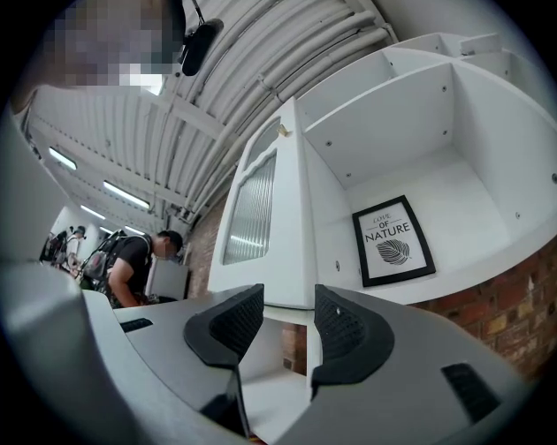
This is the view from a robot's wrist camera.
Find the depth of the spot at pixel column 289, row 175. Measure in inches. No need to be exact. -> 8 in
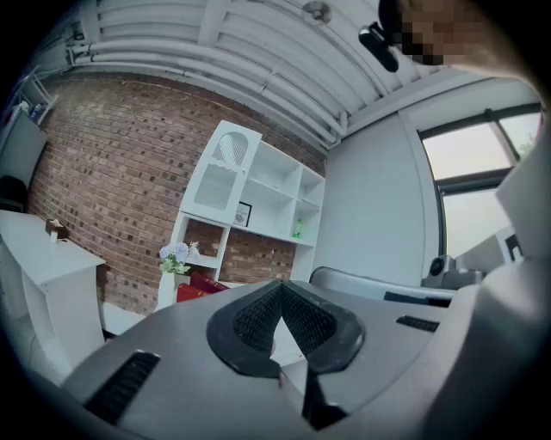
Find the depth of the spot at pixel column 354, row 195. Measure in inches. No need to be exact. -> 47 in
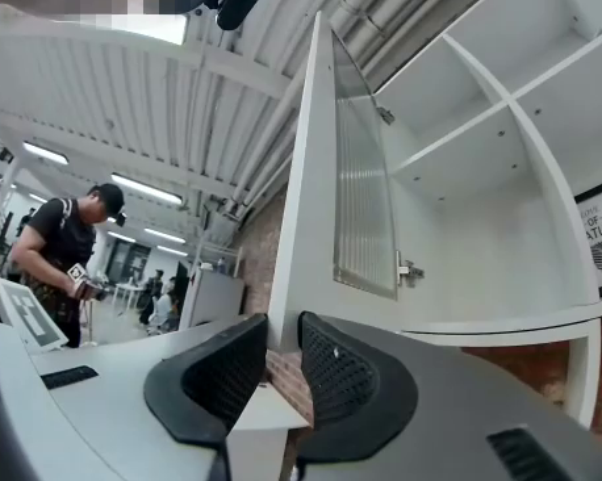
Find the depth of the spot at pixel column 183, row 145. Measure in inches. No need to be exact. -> 80 in
